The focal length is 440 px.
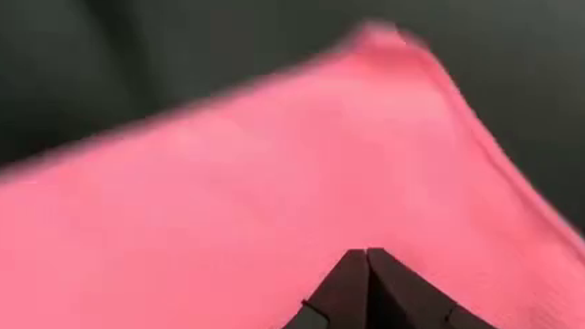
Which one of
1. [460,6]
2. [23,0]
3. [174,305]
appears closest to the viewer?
[174,305]

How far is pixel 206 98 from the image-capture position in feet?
0.58

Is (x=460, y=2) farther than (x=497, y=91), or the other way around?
(x=460, y=2)

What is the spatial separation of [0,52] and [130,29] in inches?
2.39

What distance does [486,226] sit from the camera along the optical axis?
4.95 inches

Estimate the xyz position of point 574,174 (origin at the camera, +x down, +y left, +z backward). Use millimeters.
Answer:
(3, -89, -133)

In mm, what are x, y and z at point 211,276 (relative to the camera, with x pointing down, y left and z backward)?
(34, 24, -133)

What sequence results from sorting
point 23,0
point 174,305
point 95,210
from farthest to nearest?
point 23,0 → point 95,210 → point 174,305

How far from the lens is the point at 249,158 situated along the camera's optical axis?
154 mm

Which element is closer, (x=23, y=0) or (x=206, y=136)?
(x=206, y=136)

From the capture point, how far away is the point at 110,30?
211mm

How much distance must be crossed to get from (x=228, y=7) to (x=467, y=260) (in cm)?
15.3

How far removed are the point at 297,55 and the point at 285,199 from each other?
69mm

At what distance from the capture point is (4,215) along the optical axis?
160 mm

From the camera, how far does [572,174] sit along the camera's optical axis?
0.436ft

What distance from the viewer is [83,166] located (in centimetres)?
16.7

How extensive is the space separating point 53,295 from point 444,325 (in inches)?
4.89

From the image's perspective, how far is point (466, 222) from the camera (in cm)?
12.8

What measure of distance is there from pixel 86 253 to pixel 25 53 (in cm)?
11.6

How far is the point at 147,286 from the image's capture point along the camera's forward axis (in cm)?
13.5

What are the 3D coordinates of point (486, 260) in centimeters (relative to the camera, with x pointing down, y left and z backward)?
(2.7, -5.5, -12.0)

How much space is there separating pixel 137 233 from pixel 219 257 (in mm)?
30
